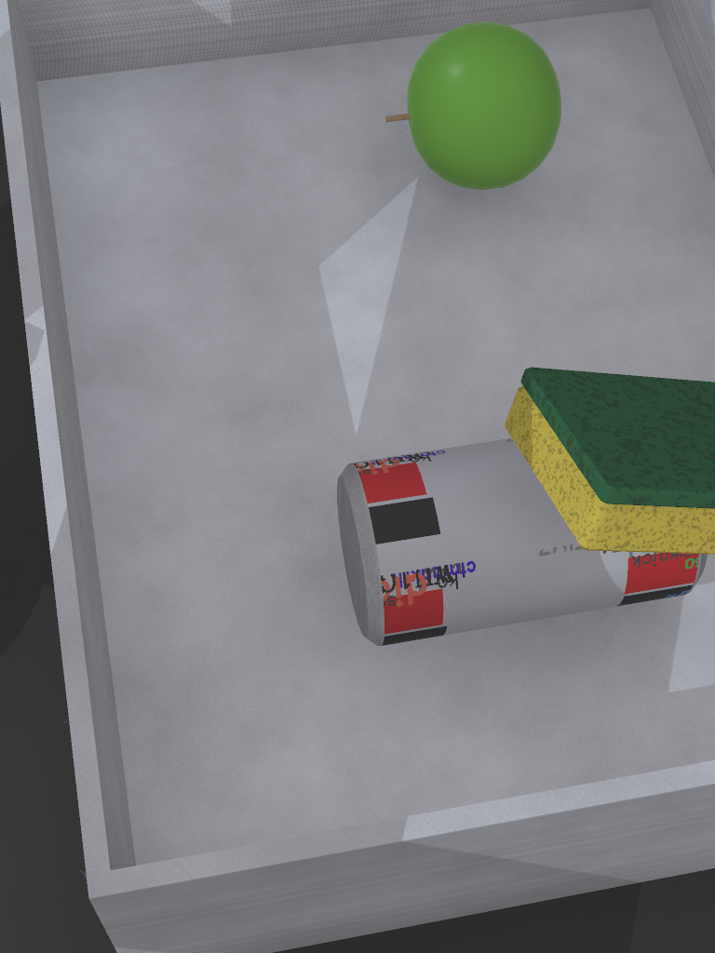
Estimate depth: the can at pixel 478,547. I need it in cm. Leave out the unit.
52.1
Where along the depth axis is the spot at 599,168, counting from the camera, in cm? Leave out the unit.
67.7
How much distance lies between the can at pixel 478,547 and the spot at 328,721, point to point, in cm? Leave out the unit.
8.9
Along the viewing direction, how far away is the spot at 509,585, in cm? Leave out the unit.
52.6
